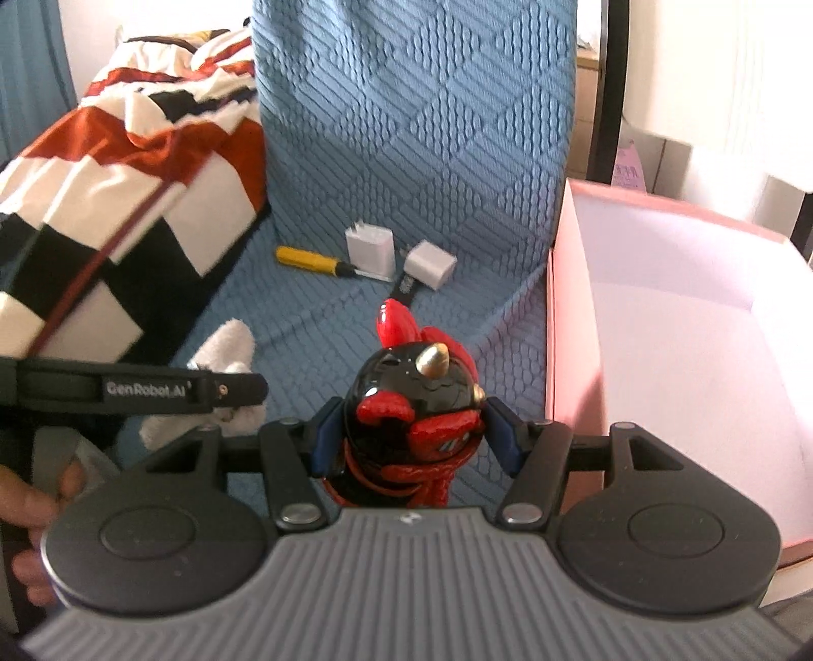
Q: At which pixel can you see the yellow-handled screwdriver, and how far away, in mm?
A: (308, 261), 443 mm
